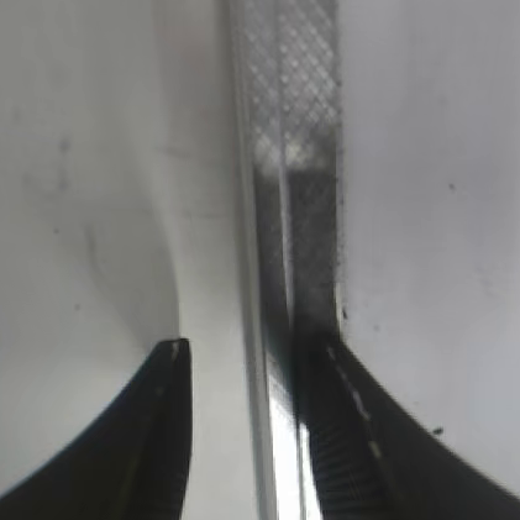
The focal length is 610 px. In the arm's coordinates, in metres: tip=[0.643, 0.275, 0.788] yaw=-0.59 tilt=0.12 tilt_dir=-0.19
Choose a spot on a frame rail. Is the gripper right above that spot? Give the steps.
Frame rail: at (292, 132)
Going straight down, the gripper lands at: (236, 368)
Error right in the picture ≈ 0.009 m
Error up in the picture ≈ 0.052 m
Picture right, in the arm's axes = (cos(yaw), sin(yaw)) = (cos(-0.59), sin(-0.59)) = (0.831, -0.556)
Picture up, in the arm's axes = (-sin(yaw), cos(yaw)) = (0.556, 0.831)
Move = error right · picture right + error up · picture up = 0.009 · (0.831, -0.556) + 0.052 · (0.556, 0.831) = (0.036, 0.038) m
New position = tip + move = (0.643, 0.275) + (0.036, 0.038) = (0.679, 0.313) m
Length of the move = √(0.036² + 0.038²) = 0.052 m
Lined up (within 0.02 m)? 0.052 ≥ 0.02, so no
